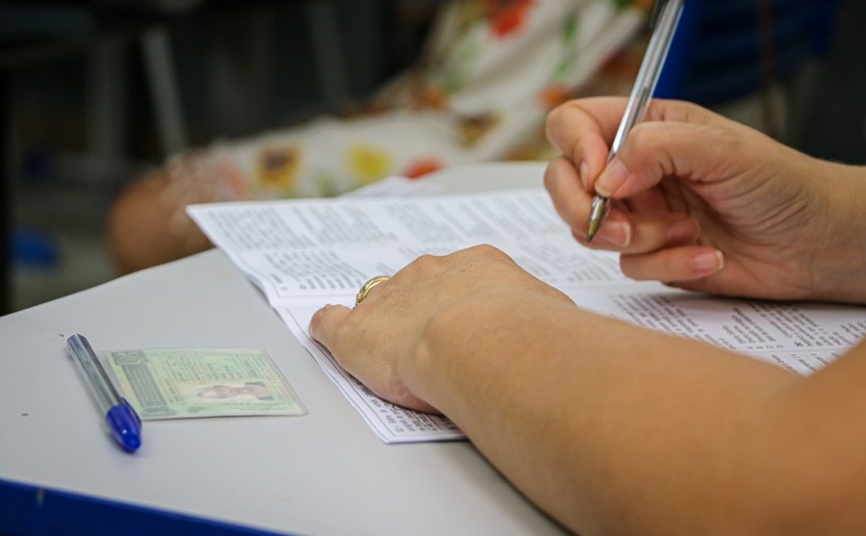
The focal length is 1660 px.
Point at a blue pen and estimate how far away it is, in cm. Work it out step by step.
Location: (106, 395)
Endpoints: (72, 336), (137, 447)
Size in the image = √((137 - 72)² + (447 - 336)²) = 129 px
Actual size ≈ 7.7 cm
Distance from the camera = focal length × actual size / size in the image = 1660 × 7.7 / 129 = 99.1 cm
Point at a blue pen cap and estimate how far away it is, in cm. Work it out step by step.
Location: (125, 425)
Endpoints: (116, 405), (134, 451)
Size in the image = √((134 - 116)² + (451 - 405)²) = 49 px
Actual size ≈ 2.9 cm
Distance from the camera = focal length × actual size / size in the image = 1660 × 2.9 / 49 = 98.2 cm
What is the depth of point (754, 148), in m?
1.211
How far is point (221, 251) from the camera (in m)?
1.323
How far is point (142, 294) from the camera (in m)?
1.206
